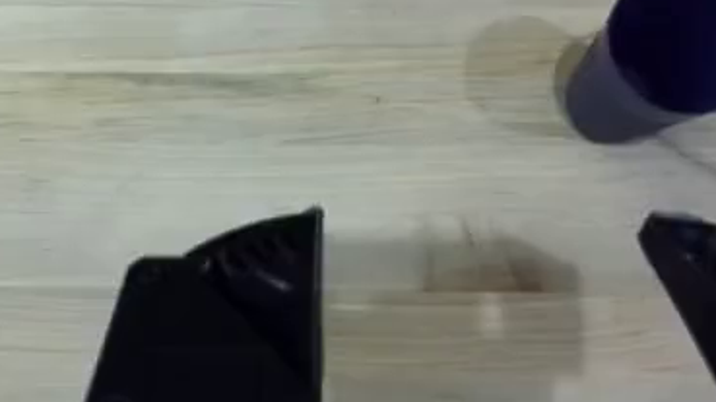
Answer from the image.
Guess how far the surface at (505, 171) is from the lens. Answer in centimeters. 44.9 cm or so.
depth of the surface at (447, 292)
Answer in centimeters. Depth: 43.6 cm.
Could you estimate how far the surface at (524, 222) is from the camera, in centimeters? The surface at (524, 222) sits about 44.4 cm away.
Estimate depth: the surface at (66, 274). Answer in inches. Around 17.0 in.
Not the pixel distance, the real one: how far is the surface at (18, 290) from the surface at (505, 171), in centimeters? Just about 31.2 cm.
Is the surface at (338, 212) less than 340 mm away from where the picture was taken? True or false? False.
